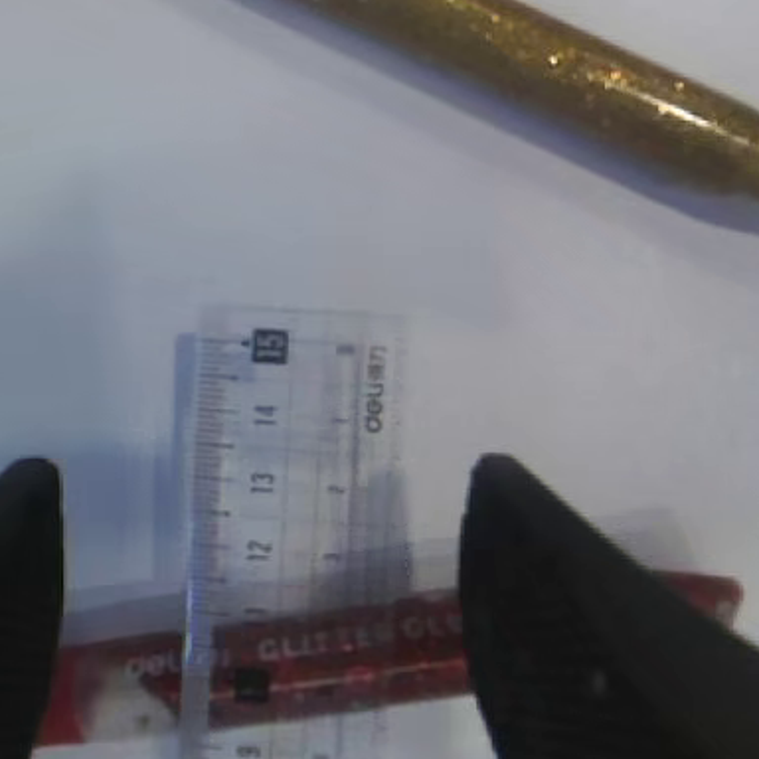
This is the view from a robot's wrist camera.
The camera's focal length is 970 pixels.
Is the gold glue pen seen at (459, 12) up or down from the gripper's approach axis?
up

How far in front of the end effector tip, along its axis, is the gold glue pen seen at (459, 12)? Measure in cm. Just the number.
5.2

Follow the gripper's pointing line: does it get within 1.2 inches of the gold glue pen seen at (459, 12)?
No

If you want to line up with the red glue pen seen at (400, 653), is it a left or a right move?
right

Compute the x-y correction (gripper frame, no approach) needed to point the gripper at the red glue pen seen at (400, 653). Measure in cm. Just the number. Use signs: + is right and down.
[2.1, 3.4]

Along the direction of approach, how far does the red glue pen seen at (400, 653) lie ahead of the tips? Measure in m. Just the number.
0.015

